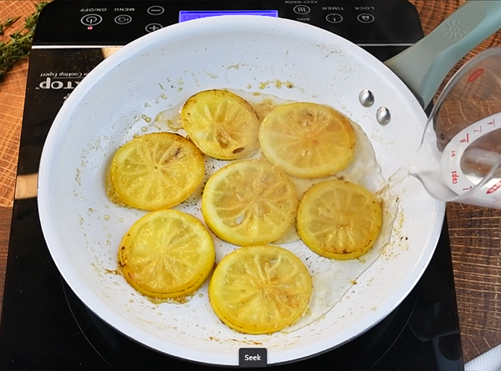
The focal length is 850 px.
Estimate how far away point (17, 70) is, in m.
0.60
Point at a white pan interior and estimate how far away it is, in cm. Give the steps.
Pixel: (169, 86)
Edges: (38, 189), (416, 149)
Size in the image = √((416 - 38)² + (189 - 149)²) = 380 px
Actual size ≈ 24.5 cm
Depth = focal length × actual size / size in the image = 850 × 24.5 / 380 = 54.8 cm
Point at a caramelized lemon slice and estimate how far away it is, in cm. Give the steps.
Pixel: (260, 289)
Edges: (209, 296), (311, 282)
Size in the image = √((311 - 209)² + (296 - 282)²) = 103 px
Actual size ≈ 6.3 cm
Depth = focal length × actual size / size in the image = 850 × 6.3 / 103 = 52.0 cm
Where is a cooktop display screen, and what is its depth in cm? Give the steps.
Pixel: (225, 12)
Edges: (179, 15), (277, 12)
Size in the image = √((277 - 179)² + (15 - 12)²) = 98 px
Actual size ≈ 7.1 cm
Depth = focal length × actual size / size in the image = 850 × 7.1 / 98 = 61.6 cm
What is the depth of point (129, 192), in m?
0.56
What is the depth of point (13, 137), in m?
0.57
